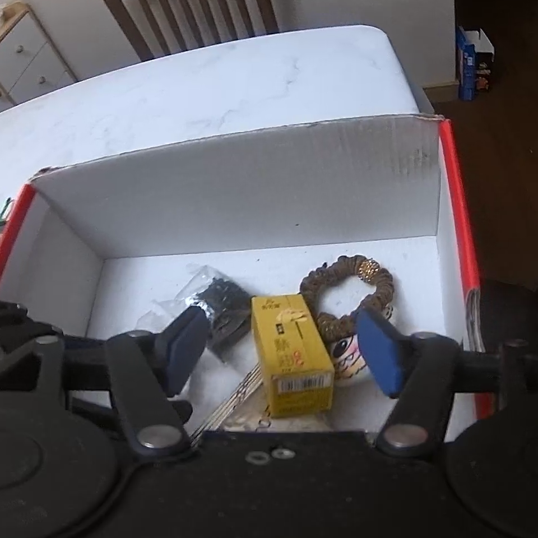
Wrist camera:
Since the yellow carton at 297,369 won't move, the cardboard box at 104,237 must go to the right in the image to meet it.
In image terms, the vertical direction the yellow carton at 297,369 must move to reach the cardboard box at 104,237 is up.
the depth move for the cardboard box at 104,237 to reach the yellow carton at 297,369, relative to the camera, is closer
